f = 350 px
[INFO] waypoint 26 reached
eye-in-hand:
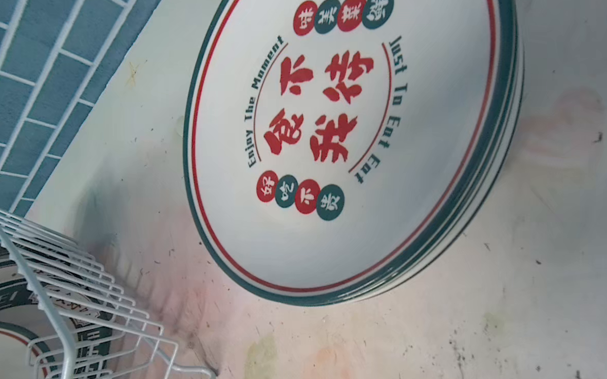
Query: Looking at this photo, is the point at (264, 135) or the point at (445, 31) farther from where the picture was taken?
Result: the point at (264, 135)
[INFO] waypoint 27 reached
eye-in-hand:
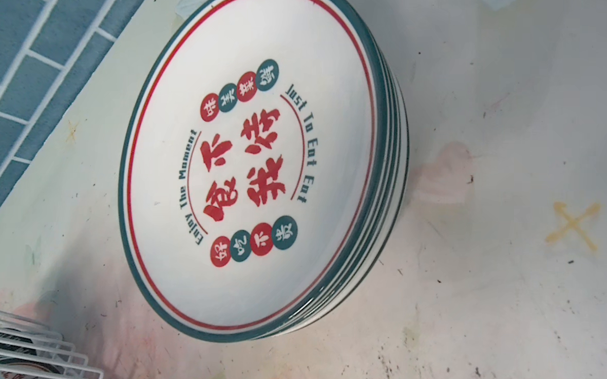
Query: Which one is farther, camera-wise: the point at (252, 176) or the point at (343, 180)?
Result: the point at (252, 176)
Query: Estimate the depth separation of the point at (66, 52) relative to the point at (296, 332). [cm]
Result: 22.6 centimeters
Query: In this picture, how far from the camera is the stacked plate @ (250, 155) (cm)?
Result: 22.6 centimeters
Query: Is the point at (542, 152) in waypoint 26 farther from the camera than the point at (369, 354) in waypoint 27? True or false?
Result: false
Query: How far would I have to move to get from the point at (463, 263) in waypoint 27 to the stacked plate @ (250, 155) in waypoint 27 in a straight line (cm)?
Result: 13.9 centimeters
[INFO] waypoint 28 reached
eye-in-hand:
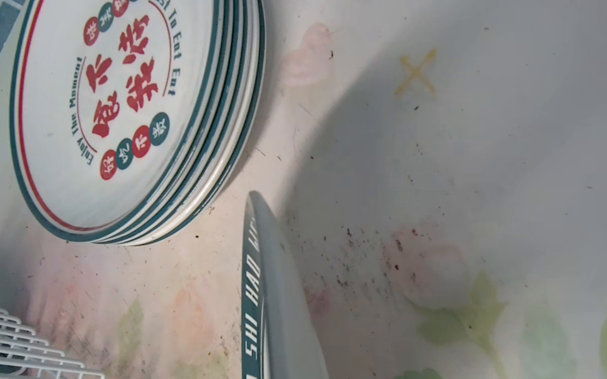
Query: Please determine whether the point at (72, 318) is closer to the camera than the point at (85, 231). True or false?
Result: false
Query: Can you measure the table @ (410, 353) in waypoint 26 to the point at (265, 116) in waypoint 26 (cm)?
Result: 15.7 centimeters
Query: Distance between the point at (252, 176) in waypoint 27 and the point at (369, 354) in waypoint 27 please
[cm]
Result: 12.3 centimeters
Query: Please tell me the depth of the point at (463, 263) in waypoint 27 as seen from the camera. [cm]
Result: 17.8 centimeters
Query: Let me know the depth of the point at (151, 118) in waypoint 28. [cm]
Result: 22.1 centimeters
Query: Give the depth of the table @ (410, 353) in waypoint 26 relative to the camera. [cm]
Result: 17.4 centimeters
